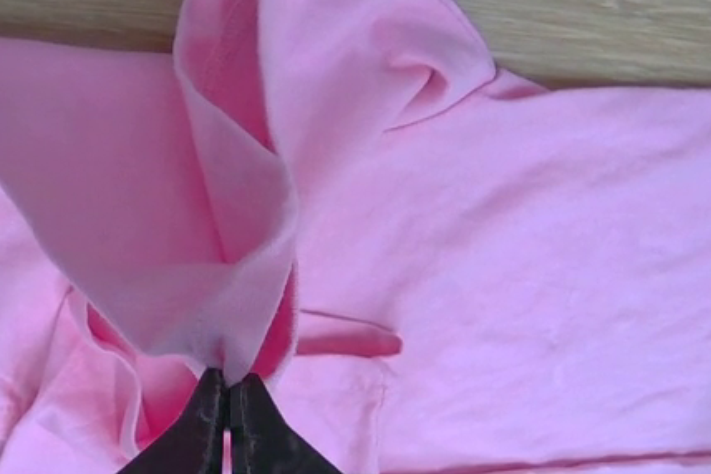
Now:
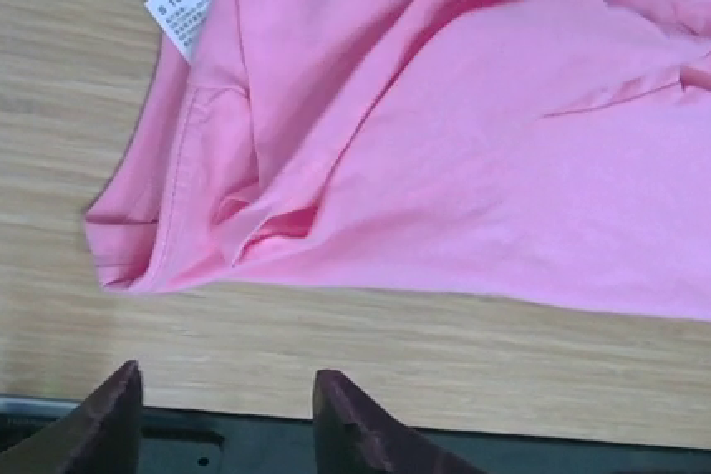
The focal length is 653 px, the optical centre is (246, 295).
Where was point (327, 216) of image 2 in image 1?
out of view
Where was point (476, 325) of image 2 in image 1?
out of view
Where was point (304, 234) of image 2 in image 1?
out of view
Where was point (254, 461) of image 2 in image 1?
out of view
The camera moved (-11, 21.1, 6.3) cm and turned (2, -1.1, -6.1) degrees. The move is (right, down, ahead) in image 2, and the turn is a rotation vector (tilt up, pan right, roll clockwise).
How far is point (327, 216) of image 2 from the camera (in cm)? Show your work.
Match in image 1: out of view, so can't triangulate
Depth by eye: about 30.3 cm
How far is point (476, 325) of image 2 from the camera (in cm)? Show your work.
Match in image 1: out of view, so can't triangulate
Depth by eye: about 35.0 cm
